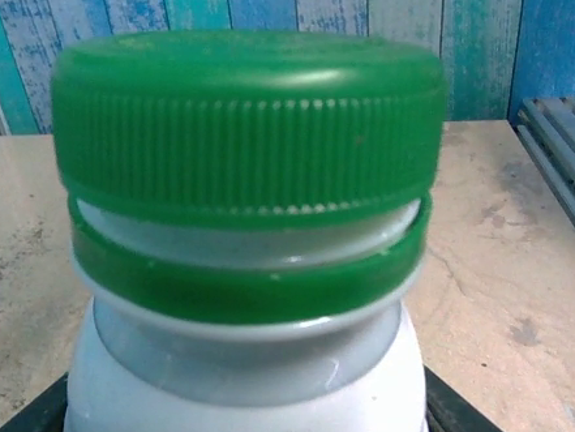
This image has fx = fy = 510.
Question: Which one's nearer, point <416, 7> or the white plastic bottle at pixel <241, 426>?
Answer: the white plastic bottle at pixel <241, 426>

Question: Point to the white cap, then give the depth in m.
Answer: No white cap in view, so I can't say.

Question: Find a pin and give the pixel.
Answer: I don't see a pin.

